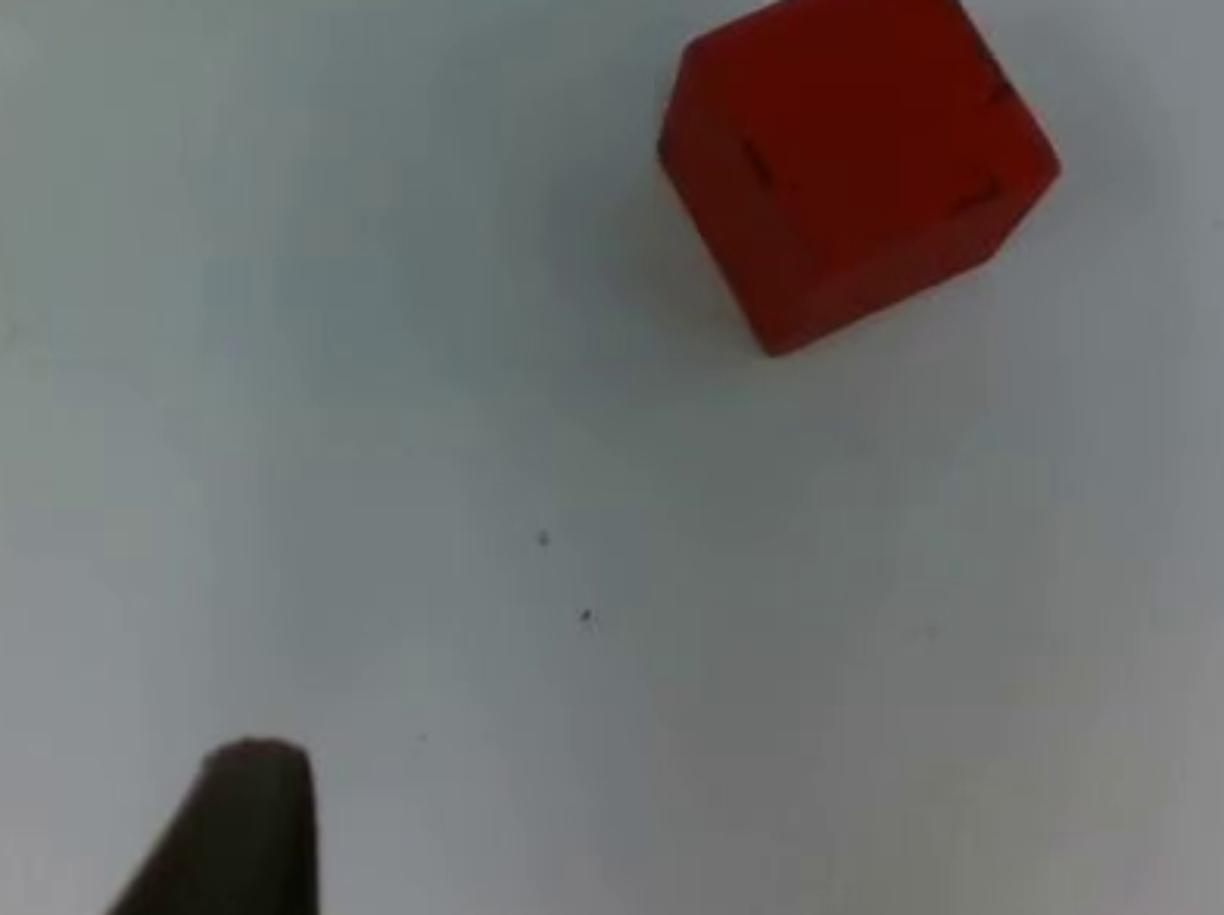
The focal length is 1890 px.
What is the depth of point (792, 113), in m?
0.34
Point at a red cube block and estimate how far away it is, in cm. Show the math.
Location: (851, 144)
Opposite edges: (692, 223), (1001, 69)
Size in the image = sqrt((1001 - 692)^2 + (223 - 69)^2) = 345 px
Real size: about 6.7 cm
Depth = focal length * real size / size in the image = 1890 * 6.7 / 345 = 36.7 cm
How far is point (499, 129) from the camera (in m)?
0.39
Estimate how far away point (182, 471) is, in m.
0.37
